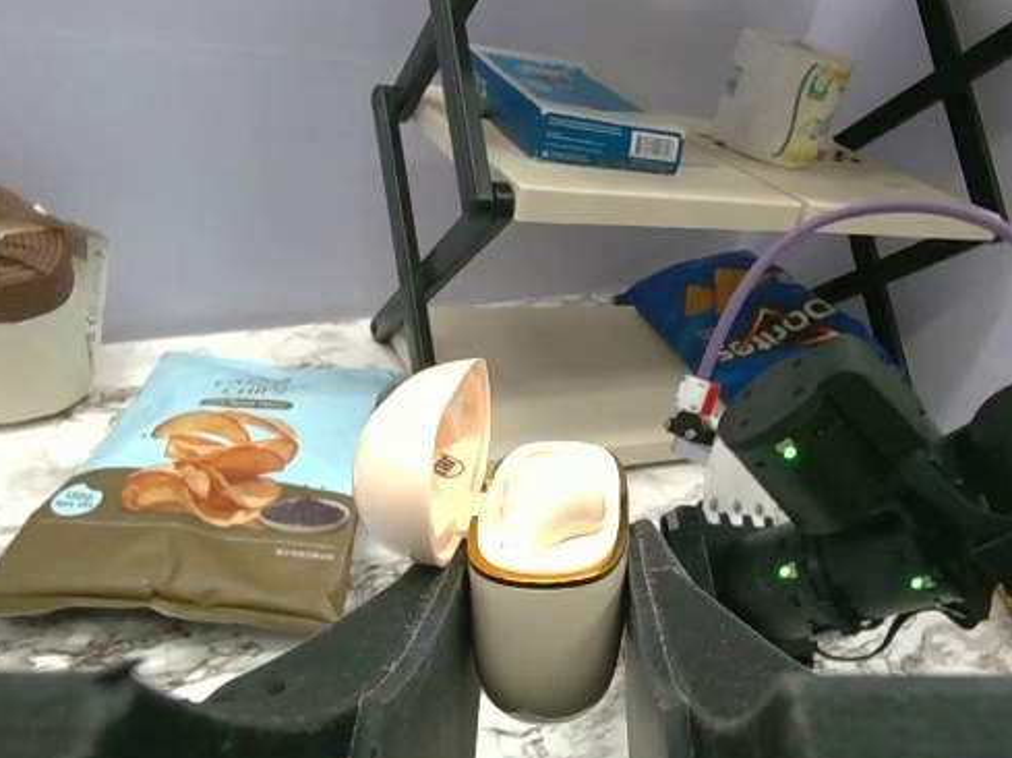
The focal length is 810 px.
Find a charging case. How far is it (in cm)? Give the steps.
Location: (541, 522)
Endpoints: (407, 379), (616, 665)
Apparent size = sqrt((616 - 407)^2 + (665 - 379)^2) = 354 px
True size: about 5.2 cm
Distance = focal length * true size / apparent size = 810 * 5.2 / 354 = 11.9 cm
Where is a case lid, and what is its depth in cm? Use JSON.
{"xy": [423, 454], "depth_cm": 10.7}
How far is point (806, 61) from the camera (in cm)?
66.9
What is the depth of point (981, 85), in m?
0.77
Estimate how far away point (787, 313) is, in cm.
81.9
